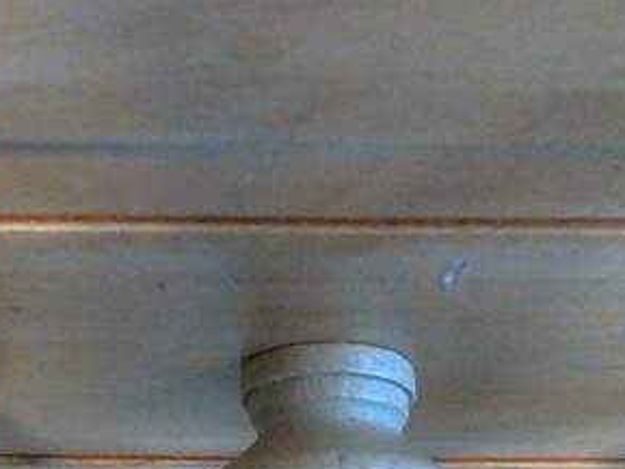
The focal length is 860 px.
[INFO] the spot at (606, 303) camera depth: 8.1 centimeters
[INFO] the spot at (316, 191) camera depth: 6.4 centimeters
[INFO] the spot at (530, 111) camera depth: 5.8 centimeters
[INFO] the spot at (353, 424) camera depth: 8.2 centimeters
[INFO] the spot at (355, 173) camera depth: 6.3 centimeters
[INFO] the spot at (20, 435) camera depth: 10.9 centimeters
